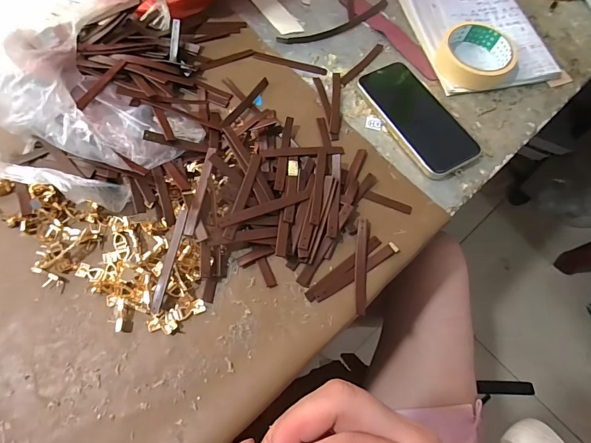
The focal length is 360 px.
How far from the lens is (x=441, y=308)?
1.698ft

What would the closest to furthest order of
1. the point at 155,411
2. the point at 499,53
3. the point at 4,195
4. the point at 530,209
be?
the point at 155,411
the point at 4,195
the point at 499,53
the point at 530,209

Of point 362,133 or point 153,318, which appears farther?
point 362,133

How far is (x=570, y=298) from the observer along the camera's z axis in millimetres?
1108

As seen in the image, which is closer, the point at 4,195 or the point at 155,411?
the point at 155,411

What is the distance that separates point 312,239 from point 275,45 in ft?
0.912

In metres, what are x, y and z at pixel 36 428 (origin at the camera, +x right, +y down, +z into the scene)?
(-0.206, 0.164, 0.283)

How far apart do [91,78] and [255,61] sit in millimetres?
194

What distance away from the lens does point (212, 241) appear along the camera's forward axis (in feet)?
1.104

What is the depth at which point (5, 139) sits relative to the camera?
1.170ft

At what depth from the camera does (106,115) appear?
0.356 metres

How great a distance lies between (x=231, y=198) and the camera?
34.9 cm

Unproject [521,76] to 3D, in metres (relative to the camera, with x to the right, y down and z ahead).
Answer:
(0.292, -0.188, 0.482)

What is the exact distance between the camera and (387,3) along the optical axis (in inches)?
20.59

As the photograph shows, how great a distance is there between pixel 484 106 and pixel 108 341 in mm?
494

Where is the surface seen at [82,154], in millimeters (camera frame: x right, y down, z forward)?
(-194, -61, 316)

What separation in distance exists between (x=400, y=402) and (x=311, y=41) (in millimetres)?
504

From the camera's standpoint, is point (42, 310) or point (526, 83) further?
point (526, 83)

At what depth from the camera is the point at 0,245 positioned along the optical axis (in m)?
0.335

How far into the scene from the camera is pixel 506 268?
117.0 centimetres

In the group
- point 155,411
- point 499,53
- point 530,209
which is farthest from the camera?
point 530,209

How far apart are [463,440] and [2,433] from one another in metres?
0.490

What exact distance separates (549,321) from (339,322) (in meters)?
1.033
